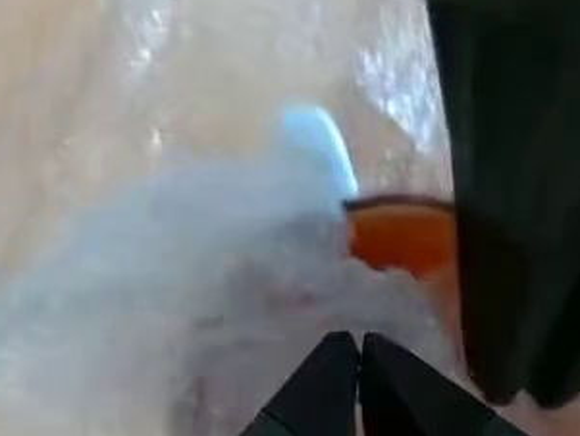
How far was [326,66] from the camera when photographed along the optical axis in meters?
0.231

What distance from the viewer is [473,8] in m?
0.097

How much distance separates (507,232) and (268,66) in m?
0.141

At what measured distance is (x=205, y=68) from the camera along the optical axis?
0.744ft

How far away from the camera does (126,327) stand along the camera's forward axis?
0.211 meters

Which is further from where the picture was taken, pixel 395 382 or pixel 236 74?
pixel 236 74

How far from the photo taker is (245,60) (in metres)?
0.228

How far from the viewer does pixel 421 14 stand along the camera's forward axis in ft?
0.778

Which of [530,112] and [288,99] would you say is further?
[288,99]

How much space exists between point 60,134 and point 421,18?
13.7 cm

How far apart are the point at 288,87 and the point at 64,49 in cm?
7.8

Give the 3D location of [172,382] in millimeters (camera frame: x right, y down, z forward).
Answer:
(-40, 56, 210)

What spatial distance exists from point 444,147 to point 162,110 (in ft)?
0.336

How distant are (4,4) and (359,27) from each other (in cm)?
12.4

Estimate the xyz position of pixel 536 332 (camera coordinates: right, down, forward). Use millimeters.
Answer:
(45, 21, 111)

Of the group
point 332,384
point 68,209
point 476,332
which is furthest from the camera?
point 68,209

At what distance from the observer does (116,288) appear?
21.3 centimetres

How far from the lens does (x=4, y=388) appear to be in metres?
0.206

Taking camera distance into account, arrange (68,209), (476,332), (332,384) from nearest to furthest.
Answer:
(332,384)
(476,332)
(68,209)

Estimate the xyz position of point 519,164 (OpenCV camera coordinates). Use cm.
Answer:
(3.8, -0.9, 10.2)

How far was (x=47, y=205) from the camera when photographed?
21.5cm

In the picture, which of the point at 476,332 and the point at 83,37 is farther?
the point at 83,37
